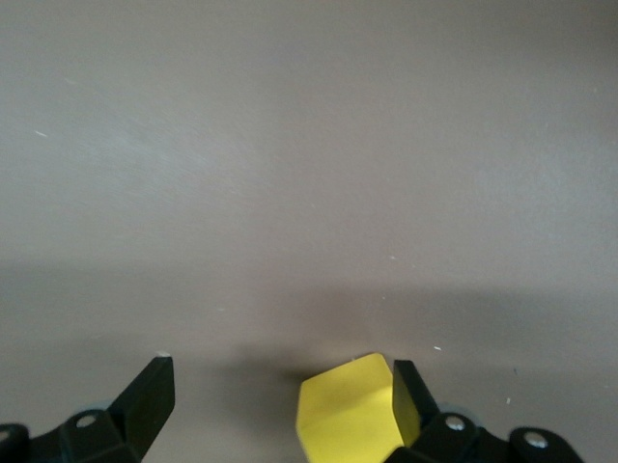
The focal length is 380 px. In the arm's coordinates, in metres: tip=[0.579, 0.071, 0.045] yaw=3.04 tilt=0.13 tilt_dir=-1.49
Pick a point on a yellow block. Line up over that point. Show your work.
Yellow block: pixel (346, 416)
Going straight down, the gripper lands at: (293, 341)
Offset right in the picture ≈ 0.026 m
Offset up in the picture ≈ -0.020 m
Picture right, in the arm's axes = (cos(yaw), sin(yaw)) = (cos(3.04), sin(3.04)) = (-0.995, 0.101)
Picture up, in the arm's axes = (-sin(yaw), cos(yaw)) = (-0.101, -0.995)
Move = offset right * picture right + offset up * picture up = 0.026 * (-0.995, 0.101) + (-0.020) * (-0.101, -0.995) = (-0.024, 0.023) m
Target = tip + move = (0.579, 0.071) + (-0.024, 0.023) = (0.555, 0.094) m
Distance to move = sqrt((-0.024)^2 + 0.023^2) = 0.033 m
Lined up before the move (within 0.02 m)? 0.033 >= 0.02, so no
